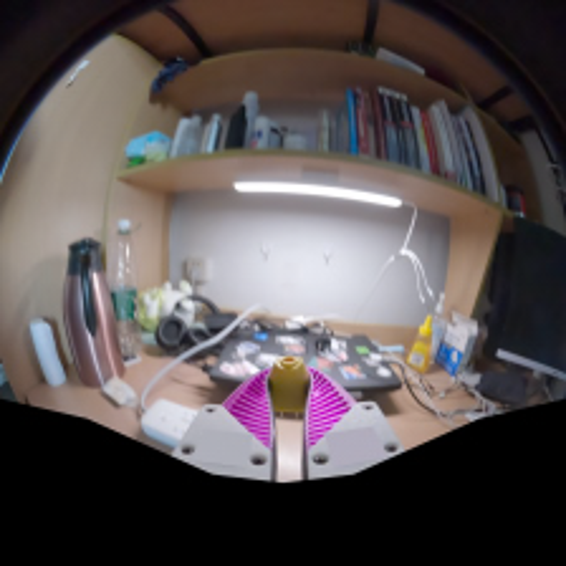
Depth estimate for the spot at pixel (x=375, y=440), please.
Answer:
Approx. 6.4 centimeters
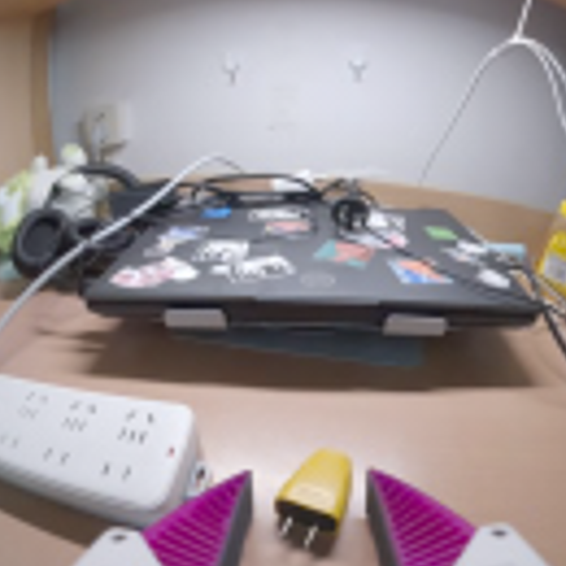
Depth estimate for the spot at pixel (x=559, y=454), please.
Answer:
Approx. 19.0 centimeters
